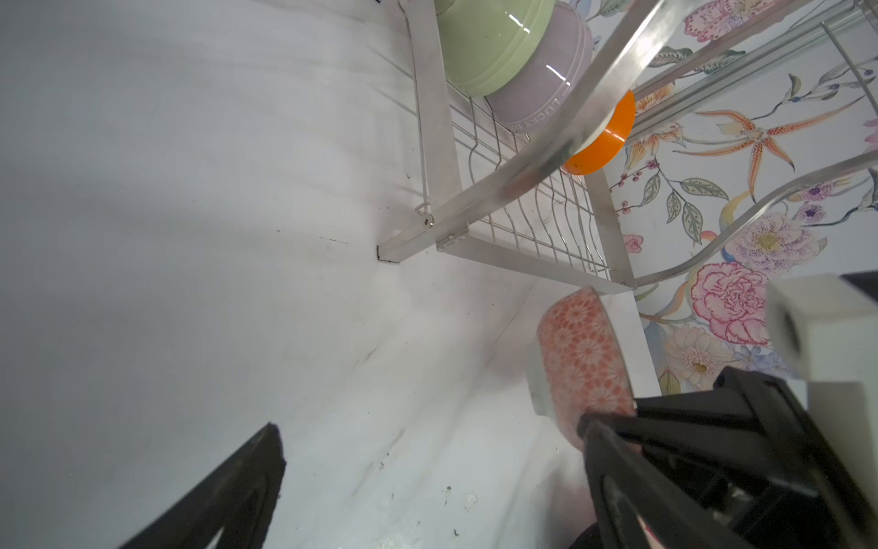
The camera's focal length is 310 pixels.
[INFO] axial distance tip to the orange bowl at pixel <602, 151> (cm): 34.8
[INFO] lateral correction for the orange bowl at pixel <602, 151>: right
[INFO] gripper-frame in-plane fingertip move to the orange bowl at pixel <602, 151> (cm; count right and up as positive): (21.8, 3.4)
